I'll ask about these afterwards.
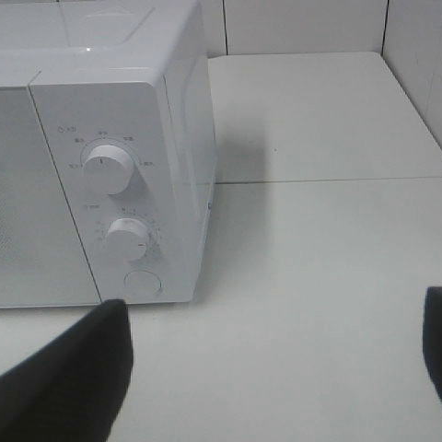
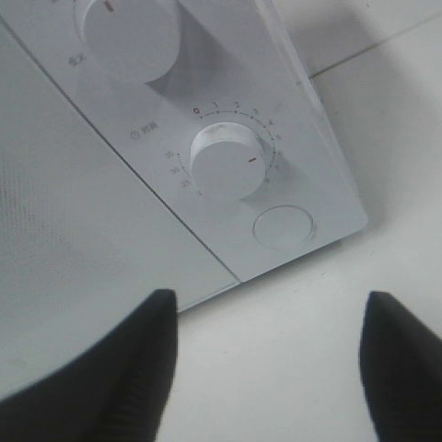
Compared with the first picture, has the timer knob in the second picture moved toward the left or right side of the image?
Right

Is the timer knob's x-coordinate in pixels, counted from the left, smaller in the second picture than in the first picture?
No

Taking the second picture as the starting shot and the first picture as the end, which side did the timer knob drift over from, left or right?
Right

